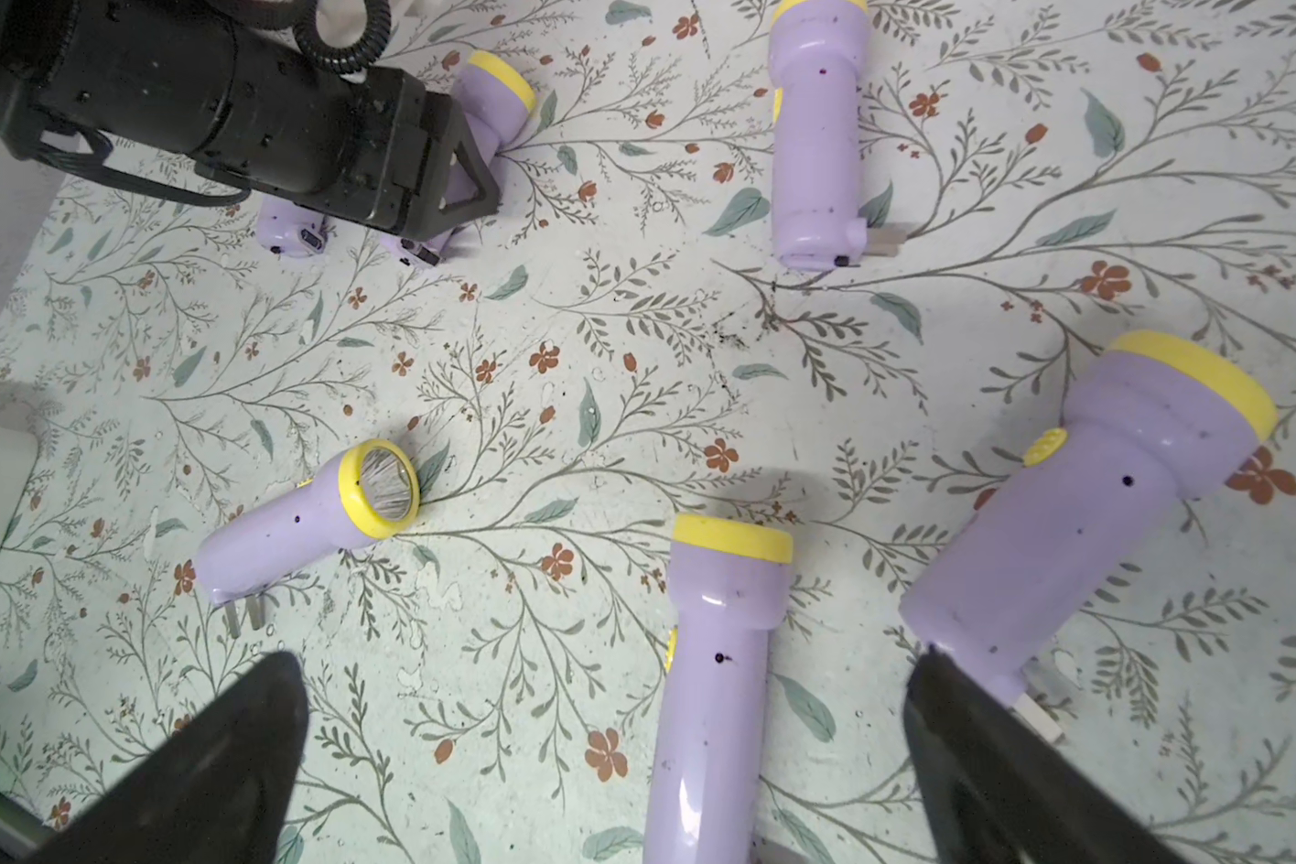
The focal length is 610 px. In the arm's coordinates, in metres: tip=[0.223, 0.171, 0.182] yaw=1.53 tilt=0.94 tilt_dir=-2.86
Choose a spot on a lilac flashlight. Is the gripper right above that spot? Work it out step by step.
Lilac flashlight: pixel (1166, 414)
Spot straight below the gripper: (772, 660)
Gap right in the picture ≈ 0.125 m
Gap up in the picture ≈ 0.066 m
Picture right, in the arm's axes = (cos(yaw), sin(yaw)) = (cos(1.53), sin(1.53)) = (0.041, 0.999)
Picture up, in the arm's axes = (-sin(yaw), cos(yaw)) = (-0.999, 0.041)
Move = gap right × picture right + gap up × picture up = 0.125 × (0.041, 0.999) + 0.066 × (-0.999, 0.041) = (-0.061, 0.128) m
New position = tip + move = (0.223, 0.171) + (-0.061, 0.128) = (0.162, 0.299) m
Distance to move = √((-0.061)² + 0.128²) = 0.142 m
Lined up (within 0.02 m)? 0.142 ≥ 0.02, so no
